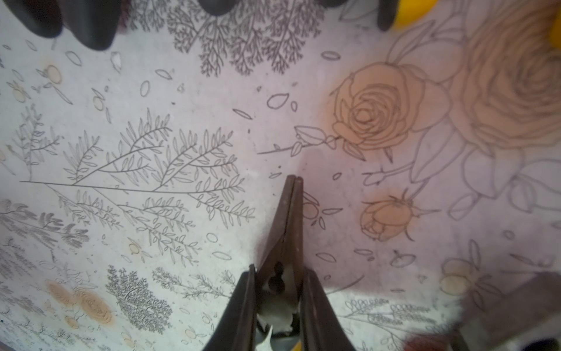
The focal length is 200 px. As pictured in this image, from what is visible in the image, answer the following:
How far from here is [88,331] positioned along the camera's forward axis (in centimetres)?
17.7

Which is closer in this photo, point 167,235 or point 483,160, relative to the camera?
point 483,160

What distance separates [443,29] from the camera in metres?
0.059

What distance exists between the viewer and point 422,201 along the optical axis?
0.078 m

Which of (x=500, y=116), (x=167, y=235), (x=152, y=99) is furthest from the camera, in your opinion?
(x=167, y=235)

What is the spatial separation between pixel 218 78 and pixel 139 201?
7.8 centimetres

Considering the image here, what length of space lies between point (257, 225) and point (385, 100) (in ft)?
0.241

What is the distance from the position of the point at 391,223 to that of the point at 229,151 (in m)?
0.076

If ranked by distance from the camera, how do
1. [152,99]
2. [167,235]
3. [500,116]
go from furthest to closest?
[167,235] → [152,99] → [500,116]

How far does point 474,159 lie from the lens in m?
0.069

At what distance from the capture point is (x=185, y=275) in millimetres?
123

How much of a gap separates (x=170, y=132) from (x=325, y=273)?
99 millimetres

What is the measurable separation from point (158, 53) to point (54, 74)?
2.23 inches

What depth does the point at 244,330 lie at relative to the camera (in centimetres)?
6.8

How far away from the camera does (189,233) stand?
0.109 metres

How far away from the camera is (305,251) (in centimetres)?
9.8

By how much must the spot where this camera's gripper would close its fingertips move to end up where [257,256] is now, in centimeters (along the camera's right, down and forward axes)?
(-1.1, -0.8, 1.0)

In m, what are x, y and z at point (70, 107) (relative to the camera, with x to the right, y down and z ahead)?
(-0.099, -0.029, 0.094)

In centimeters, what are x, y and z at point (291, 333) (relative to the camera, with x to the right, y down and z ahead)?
(0.7, 7.5, 9.7)

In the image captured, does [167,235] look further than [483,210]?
Yes

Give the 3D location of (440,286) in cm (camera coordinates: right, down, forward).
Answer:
(7.6, 4.9, 9.0)

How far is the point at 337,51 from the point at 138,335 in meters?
0.234

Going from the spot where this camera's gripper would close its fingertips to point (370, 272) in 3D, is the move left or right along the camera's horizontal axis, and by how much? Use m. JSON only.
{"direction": "right", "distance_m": 0.045}

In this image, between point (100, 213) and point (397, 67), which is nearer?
point (397, 67)

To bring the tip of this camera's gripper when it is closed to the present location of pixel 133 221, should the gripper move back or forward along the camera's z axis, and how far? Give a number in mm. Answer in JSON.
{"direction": "forward", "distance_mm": 19}

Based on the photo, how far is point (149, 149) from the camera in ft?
0.309

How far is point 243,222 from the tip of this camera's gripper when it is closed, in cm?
3.2
